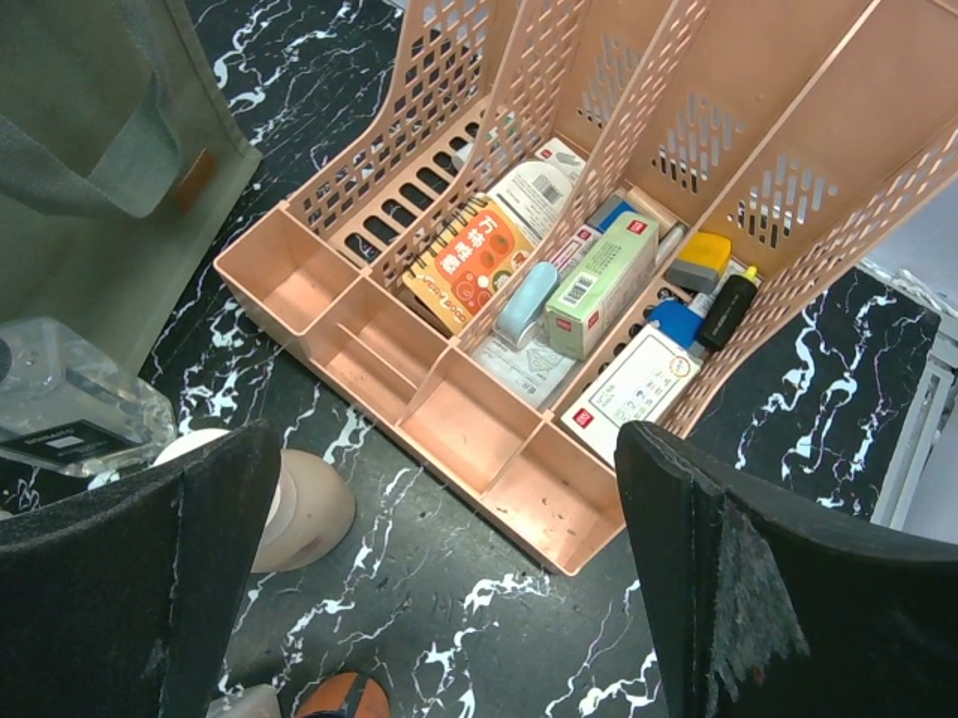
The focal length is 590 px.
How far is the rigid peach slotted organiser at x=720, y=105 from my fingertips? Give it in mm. 387 mm.
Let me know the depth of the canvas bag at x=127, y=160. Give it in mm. 338 mm.
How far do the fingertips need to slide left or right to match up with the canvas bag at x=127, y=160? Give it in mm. 192 mm to the left.
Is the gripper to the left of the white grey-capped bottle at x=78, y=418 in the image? Nope.
